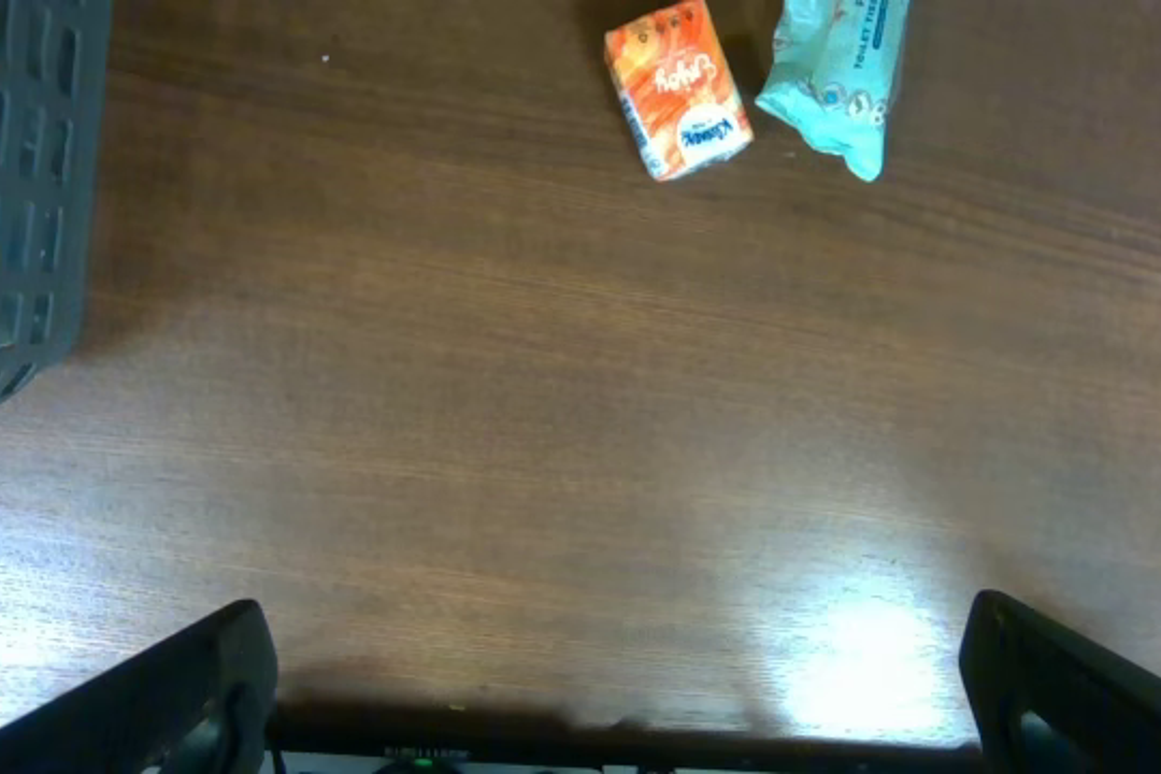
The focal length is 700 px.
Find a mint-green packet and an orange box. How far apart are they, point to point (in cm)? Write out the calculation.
Mint-green packet: pixel (839, 35), depth ≈ 33.5 cm
Orange box: pixel (667, 63), depth ≈ 34.1 cm
Gap across the image ≈ 8.4 cm
Depth gap = 34.1 - 33.5 = 0.6 cm
Total distance = sqrt(gap across the image^2 + depth gap^2) = sqrt(8.4^2 + 0.6^2) = 8.4 cm
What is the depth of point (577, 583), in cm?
39.7
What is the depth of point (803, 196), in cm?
38.9
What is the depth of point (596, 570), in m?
0.40
